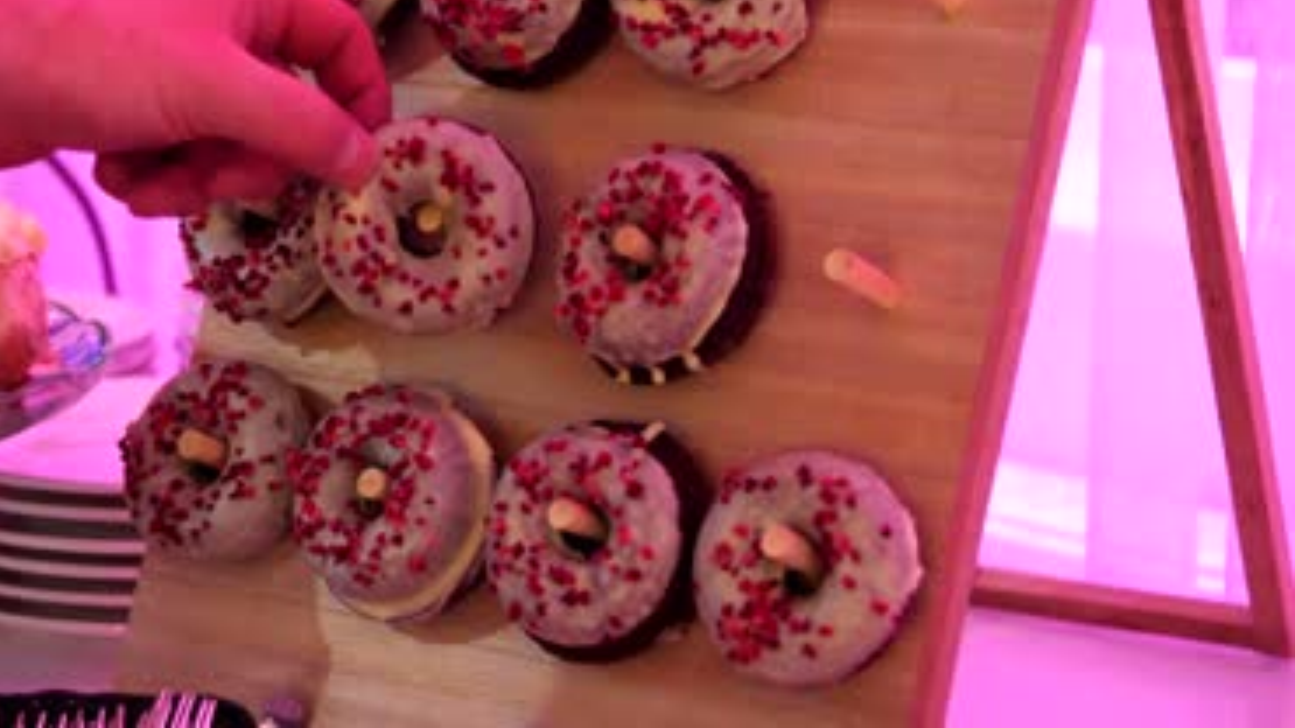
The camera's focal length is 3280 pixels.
### Range to the doughnut at (806,568) in millimeters?
1149 mm

### Q: distance between point (432,512) and the doughnut at (806,568) in millimeters?
149 mm

### At what distance from the camera does point (799,162) appear in millimeters?
1202 mm

